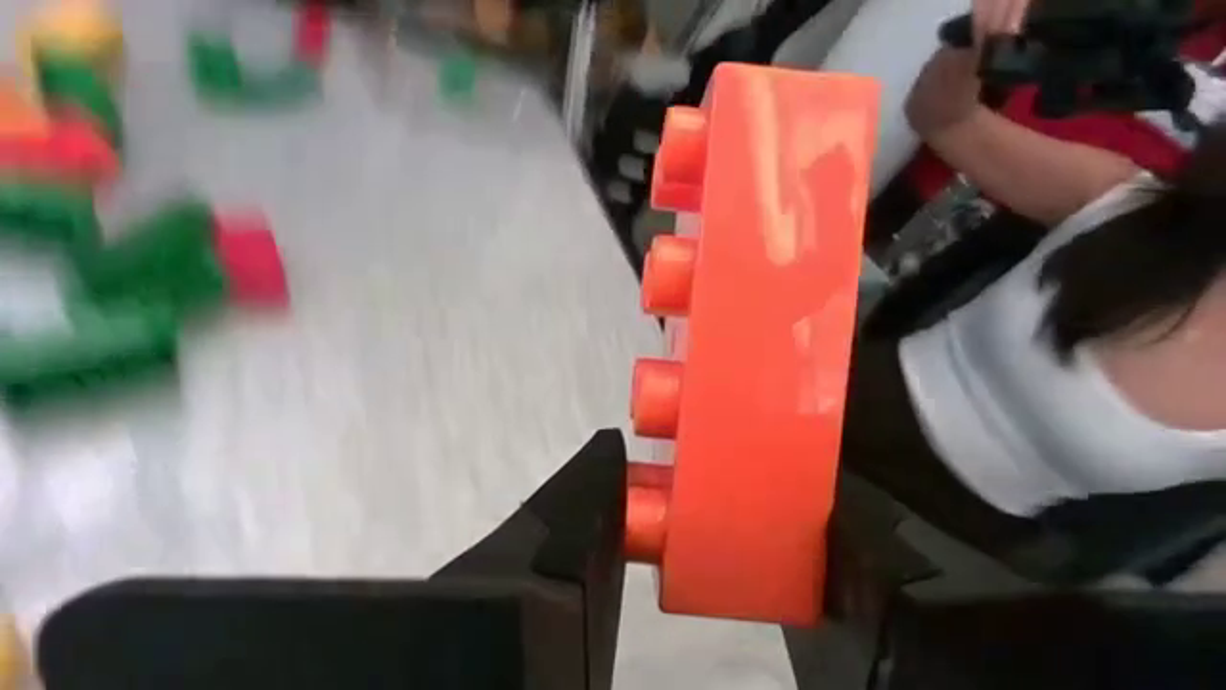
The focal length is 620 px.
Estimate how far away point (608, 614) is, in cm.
8.1
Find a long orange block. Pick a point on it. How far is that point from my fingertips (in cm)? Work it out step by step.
Where the fingertips would meet: pixel (676, 461), depth ~ 11.0 cm
Long orange block: pixel (755, 328), depth ~ 8.1 cm
Forward = object depth - fingertip depth = 8.1 - 11.0 = -2.9 cm
Right of the fingertips ~ 0.8 cm
Down from the fingertips ~ -2.2 cm
Total distance = sqrt(forward**2 + right**2 + down**2) = sqrt((-2.9)**2 + 0.8**2 + (-2.2)**2) = 3.7 cm
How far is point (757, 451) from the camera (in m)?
0.080
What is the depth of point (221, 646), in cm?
3.6
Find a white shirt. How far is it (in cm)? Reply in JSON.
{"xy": [1037, 365], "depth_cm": 65.9}
